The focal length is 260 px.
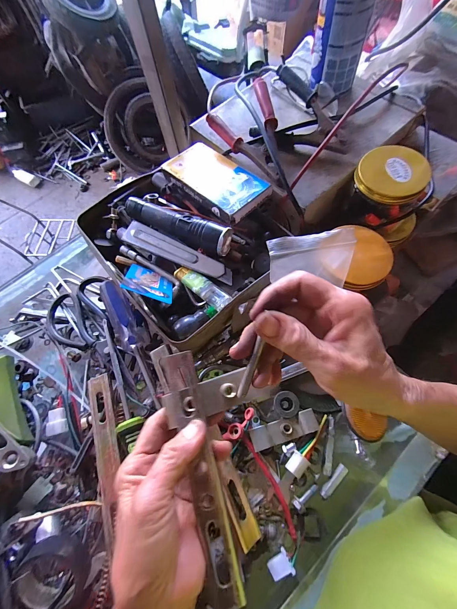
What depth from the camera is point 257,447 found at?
0.894 feet

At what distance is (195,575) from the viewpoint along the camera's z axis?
17.5cm

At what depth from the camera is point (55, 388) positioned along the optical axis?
1.064 ft

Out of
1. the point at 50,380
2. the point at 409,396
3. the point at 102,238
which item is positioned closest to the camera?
the point at 409,396

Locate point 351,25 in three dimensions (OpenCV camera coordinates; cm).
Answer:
(15.1, -34.5, 31.9)

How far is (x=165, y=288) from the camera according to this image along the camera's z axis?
0.312 m

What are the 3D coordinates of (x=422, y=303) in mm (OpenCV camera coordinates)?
(344, -2, 459)

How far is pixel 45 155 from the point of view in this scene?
194.4 cm

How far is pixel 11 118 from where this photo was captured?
188.3 centimetres

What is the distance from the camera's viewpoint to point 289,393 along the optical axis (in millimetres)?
291

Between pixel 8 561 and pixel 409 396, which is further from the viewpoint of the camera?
pixel 8 561

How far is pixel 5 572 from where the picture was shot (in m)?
0.230

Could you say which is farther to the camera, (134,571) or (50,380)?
(50,380)

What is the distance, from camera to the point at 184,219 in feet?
1.036

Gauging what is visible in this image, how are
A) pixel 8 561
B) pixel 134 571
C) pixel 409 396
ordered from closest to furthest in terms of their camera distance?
pixel 134 571 → pixel 409 396 → pixel 8 561

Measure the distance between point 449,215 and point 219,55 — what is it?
2278 millimetres

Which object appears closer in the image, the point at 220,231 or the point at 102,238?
the point at 220,231

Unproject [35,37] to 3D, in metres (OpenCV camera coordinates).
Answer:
(-1.282, -1.776, 1.721)

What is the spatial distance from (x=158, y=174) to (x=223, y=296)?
0.221 meters

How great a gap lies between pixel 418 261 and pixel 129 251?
0.485 meters

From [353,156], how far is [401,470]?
0.384 meters

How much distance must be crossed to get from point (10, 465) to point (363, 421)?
0.359 m

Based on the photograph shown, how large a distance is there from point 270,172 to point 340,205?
0.416 ft
